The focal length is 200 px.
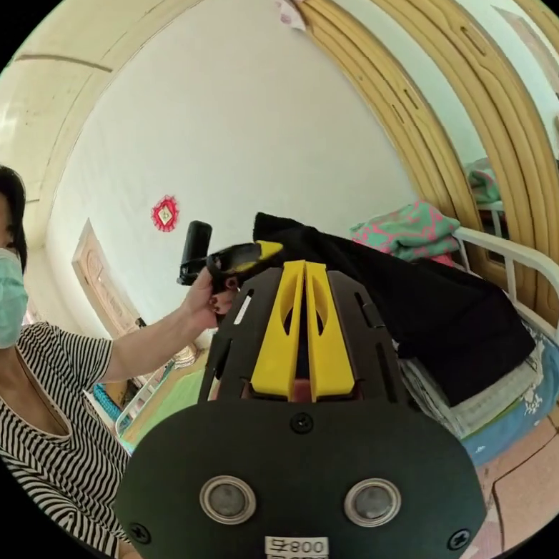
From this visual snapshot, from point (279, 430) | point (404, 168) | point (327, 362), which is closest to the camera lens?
point (279, 430)

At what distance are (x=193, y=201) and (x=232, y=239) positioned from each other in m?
0.311

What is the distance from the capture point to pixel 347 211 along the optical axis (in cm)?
91.5

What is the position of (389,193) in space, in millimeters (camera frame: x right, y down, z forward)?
(543, -431, 842)

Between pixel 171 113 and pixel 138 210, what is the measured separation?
2.079ft

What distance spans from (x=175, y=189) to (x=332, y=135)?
892 millimetres

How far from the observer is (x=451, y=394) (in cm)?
26.0

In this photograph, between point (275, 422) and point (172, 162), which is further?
point (172, 162)

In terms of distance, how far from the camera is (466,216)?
461 millimetres

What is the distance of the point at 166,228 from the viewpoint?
109.0cm

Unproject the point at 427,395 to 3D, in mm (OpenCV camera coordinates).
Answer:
(301, 252, 307)

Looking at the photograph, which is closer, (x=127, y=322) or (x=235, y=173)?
(x=235, y=173)

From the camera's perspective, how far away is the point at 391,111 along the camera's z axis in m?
0.505

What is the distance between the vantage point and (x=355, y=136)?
76.5 cm

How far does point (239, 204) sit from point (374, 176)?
0.699m

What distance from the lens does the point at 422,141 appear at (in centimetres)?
45.9

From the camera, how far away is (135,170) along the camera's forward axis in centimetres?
99.2

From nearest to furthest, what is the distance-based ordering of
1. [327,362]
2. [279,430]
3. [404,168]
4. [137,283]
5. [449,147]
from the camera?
1. [279,430]
2. [327,362]
3. [449,147]
4. [404,168]
5. [137,283]

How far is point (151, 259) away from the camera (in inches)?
46.81

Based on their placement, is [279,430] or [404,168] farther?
[404,168]

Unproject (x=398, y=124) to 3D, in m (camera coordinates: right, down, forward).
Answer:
(0.436, -0.589, 0.524)

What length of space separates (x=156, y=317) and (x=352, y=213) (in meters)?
1.516

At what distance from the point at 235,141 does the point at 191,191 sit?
1.174 feet
